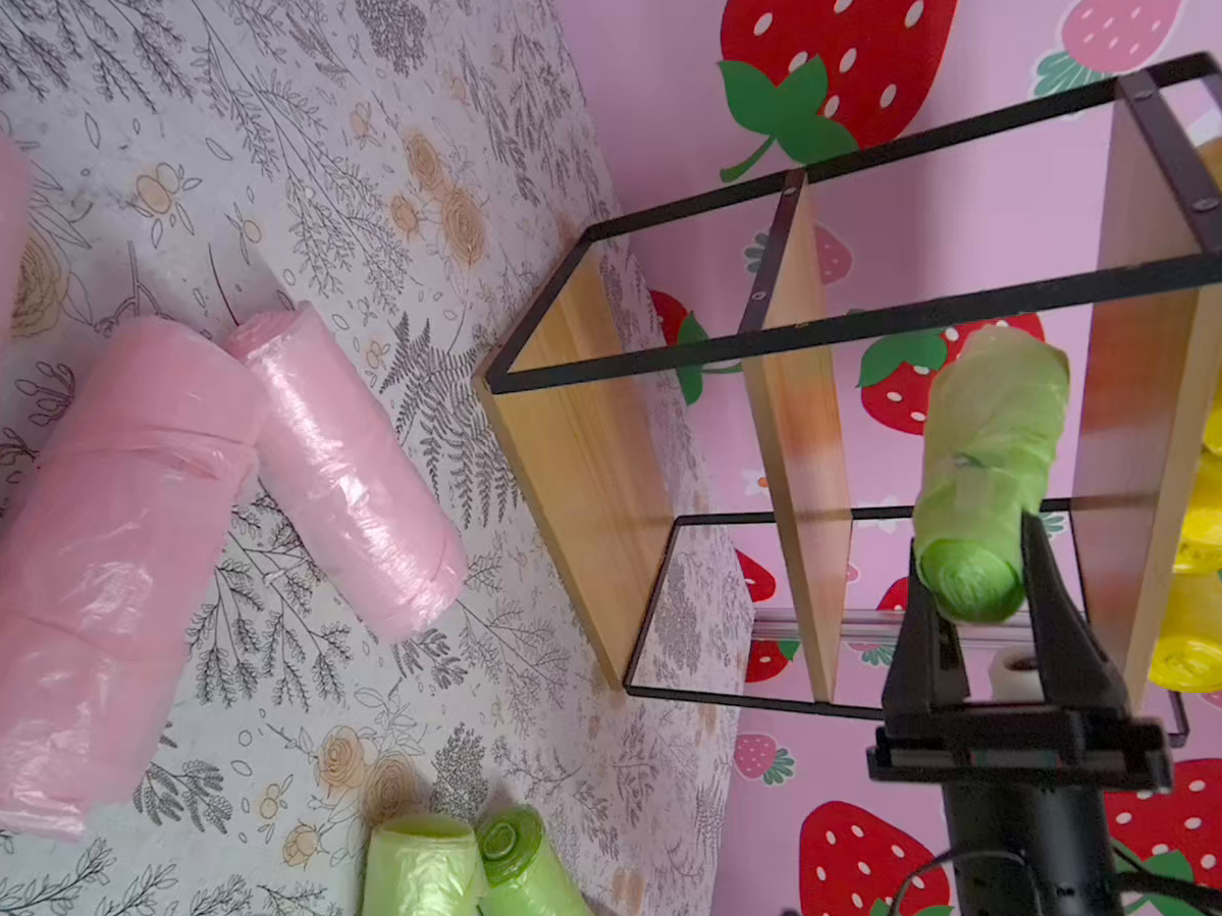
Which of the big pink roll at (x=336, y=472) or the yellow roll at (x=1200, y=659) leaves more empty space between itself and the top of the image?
the yellow roll
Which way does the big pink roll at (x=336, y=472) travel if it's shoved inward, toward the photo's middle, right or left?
right
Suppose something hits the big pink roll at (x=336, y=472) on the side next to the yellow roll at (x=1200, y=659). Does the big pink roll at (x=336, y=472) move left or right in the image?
left
